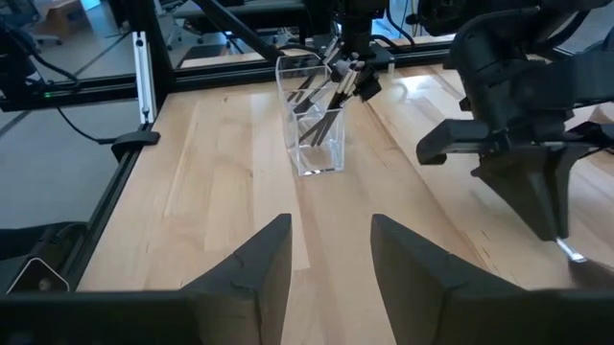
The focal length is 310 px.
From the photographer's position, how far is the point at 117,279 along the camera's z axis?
0.882ft

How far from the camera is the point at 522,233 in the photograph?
0.283 meters

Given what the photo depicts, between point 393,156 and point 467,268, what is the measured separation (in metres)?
0.330

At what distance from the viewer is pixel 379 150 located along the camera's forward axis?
0.398 m

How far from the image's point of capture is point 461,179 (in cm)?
34.5

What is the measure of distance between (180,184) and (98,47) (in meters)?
4.625

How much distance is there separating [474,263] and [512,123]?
120 mm

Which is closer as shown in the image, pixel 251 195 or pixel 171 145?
pixel 251 195

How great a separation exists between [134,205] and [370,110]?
1.142ft

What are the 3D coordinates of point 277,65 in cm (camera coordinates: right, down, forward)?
(-3.7, -15.1, 43.2)

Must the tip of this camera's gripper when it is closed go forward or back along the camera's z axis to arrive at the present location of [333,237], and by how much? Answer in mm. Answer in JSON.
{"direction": "forward", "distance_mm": 183}

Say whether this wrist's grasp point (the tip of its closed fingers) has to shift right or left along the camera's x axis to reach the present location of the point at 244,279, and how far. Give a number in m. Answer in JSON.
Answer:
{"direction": "left", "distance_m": 0.022}

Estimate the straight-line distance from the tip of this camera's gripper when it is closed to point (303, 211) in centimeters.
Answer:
21.3

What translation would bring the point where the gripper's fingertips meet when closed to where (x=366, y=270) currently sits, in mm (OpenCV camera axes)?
(42, 63, 154)

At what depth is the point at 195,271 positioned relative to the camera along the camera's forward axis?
0.271m

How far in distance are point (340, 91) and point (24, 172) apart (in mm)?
2354

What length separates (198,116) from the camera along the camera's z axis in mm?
501

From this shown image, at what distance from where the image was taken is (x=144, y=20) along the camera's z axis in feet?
1.636

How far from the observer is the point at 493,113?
0.843ft

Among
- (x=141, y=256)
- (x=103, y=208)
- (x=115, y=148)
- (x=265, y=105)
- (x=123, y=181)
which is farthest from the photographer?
(x=265, y=105)

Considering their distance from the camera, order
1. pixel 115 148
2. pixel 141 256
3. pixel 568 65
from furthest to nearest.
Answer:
pixel 115 148
pixel 141 256
pixel 568 65

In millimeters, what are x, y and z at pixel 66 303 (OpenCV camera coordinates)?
(-27, 14, 35)

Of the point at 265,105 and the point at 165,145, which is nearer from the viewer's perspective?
the point at 165,145

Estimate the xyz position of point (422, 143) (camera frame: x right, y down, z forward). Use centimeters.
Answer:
(10.0, -2.6, 26.2)

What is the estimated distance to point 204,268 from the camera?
27.3cm
